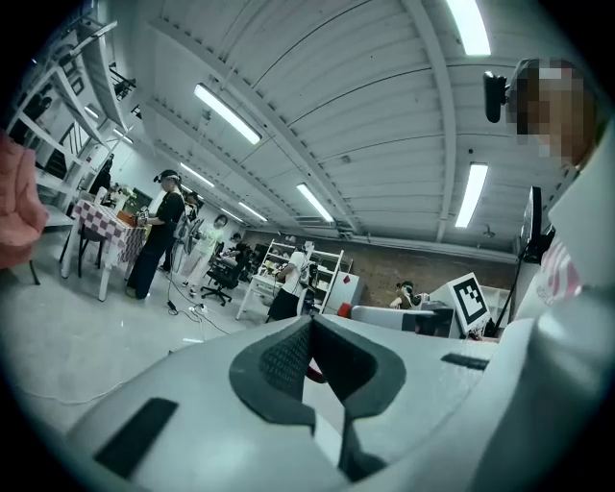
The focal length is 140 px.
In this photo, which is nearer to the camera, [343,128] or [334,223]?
[343,128]

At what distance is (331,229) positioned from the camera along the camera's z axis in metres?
4.12

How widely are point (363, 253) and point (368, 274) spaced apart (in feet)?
1.99

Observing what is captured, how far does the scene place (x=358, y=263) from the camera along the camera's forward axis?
3.77 m

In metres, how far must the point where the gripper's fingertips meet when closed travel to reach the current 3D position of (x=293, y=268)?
1.92

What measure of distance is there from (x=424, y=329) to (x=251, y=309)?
3.34 meters

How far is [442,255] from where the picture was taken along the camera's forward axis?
8.503ft

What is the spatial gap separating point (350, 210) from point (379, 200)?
80.3 cm

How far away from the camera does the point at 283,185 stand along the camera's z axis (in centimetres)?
350.5

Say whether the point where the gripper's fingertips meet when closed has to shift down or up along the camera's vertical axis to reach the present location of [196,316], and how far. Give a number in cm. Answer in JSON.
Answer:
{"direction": "down", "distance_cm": 94.4}

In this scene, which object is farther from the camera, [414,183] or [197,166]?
[197,166]

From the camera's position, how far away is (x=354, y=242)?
409.1cm

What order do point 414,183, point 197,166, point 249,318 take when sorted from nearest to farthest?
point 414,183
point 249,318
point 197,166

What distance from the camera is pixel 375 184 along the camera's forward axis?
229.6 cm

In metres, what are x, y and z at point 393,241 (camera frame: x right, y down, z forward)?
(1.974, -0.034, 3.140)

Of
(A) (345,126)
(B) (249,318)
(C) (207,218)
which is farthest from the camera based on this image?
(C) (207,218)

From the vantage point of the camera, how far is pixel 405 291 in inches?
82.58

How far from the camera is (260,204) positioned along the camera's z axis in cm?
478.4

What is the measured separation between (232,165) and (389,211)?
3849mm

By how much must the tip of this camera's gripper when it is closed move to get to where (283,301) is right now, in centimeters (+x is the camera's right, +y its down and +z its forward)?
(-34.4, 70.8, 169.2)

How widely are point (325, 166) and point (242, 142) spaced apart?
1766 mm

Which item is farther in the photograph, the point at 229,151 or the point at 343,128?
the point at 229,151

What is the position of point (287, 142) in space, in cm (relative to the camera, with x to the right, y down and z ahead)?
(-32.7, -150.3, 190.0)

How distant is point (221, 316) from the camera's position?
1927 millimetres

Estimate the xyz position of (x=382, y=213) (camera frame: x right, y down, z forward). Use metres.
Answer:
(1.614, -0.648, 2.967)

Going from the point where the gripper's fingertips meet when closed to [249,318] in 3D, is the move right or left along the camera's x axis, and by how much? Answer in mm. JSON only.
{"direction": "left", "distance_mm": 1117}

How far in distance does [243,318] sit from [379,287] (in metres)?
2.99
